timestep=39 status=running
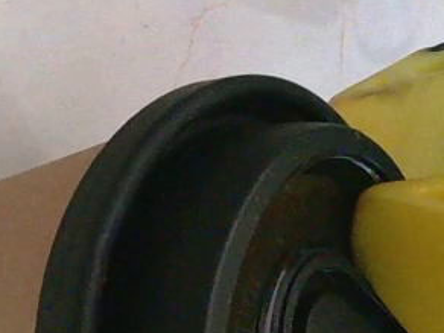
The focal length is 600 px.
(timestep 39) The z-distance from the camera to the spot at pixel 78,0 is 0.19 metres.
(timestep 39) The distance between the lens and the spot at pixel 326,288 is 0.09 metres.
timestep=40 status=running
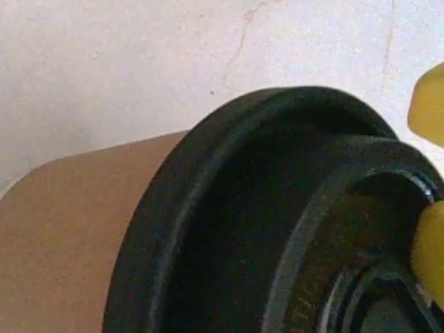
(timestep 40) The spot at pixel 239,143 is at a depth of 0.09 metres.
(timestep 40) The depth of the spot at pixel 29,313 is 0.12 metres.
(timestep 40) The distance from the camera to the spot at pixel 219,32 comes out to 0.22 metres.
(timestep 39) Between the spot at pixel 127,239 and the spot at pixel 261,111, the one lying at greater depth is the spot at pixel 261,111.
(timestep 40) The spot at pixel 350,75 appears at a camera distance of 0.29 metres.
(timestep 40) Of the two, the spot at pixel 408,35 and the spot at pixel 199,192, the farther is the spot at pixel 408,35.
